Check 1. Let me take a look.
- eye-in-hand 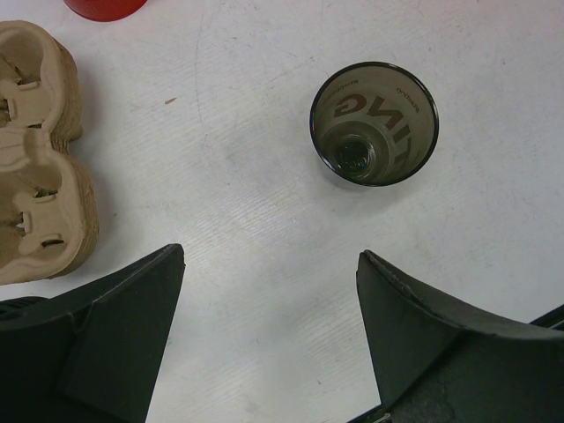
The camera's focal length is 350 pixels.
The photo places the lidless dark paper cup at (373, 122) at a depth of 308 millimetres.
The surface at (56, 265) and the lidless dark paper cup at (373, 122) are 287 millimetres apart.
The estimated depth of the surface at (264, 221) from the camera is 327 millimetres.
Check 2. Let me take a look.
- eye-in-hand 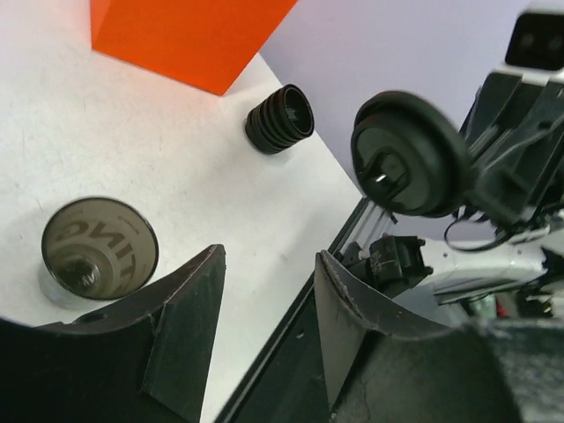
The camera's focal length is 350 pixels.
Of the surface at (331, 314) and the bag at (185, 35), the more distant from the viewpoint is the bag at (185, 35).
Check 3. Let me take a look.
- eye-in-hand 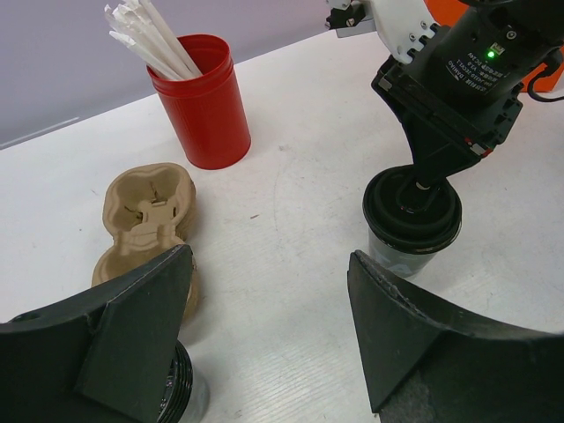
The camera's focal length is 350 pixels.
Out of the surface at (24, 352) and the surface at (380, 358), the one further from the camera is the surface at (380, 358).
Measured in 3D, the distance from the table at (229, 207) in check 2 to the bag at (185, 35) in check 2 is 246 millimetres.
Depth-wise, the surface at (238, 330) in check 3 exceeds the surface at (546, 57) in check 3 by 169 millimetres.
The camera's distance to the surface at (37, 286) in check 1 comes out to 327 millimetres.
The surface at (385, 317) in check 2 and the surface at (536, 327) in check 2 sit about 45 millimetres from each other.
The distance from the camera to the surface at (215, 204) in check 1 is 330 millimetres.
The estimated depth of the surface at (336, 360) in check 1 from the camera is 313 millimetres.
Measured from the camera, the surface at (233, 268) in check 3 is 422 millimetres away.
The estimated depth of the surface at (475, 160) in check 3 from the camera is 254 millimetres.
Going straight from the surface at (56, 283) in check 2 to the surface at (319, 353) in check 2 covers 380 millimetres.
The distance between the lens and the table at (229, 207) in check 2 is 511 millimetres.
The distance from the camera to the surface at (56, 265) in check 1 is 263 millimetres.
